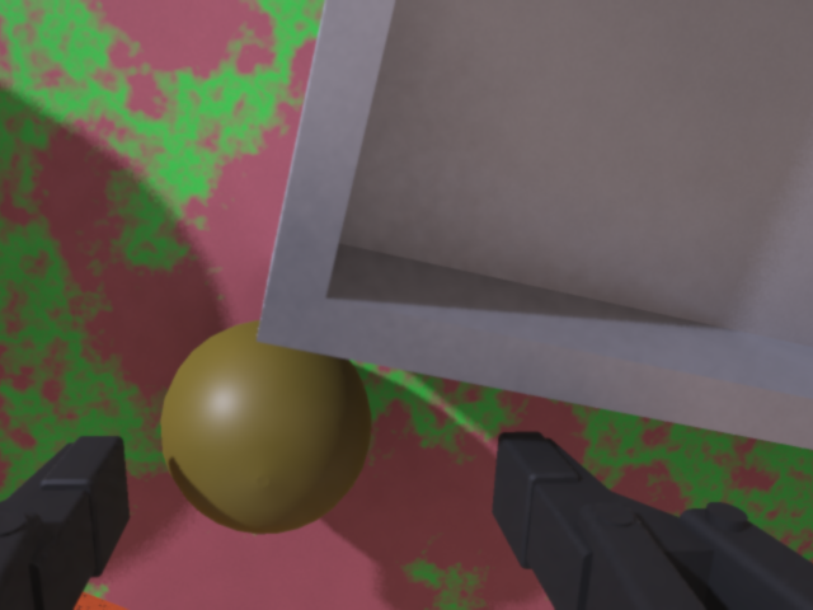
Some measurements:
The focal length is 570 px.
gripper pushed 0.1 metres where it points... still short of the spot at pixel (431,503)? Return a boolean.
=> False
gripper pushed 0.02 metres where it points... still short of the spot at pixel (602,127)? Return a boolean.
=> True
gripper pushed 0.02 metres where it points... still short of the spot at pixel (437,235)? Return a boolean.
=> True
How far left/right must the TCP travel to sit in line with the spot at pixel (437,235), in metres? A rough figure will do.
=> Right: 0.03 metres.
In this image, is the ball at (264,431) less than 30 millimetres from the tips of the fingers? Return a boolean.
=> True
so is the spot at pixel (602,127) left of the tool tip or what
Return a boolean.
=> False
